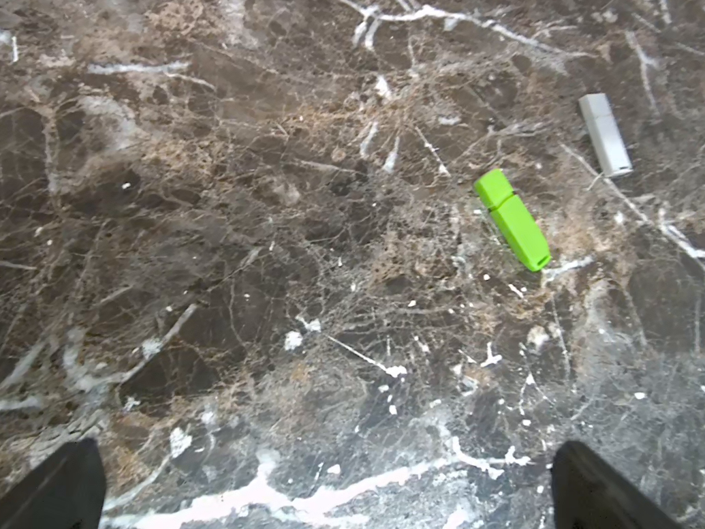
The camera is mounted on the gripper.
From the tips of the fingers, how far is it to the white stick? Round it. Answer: ~30 centimeters
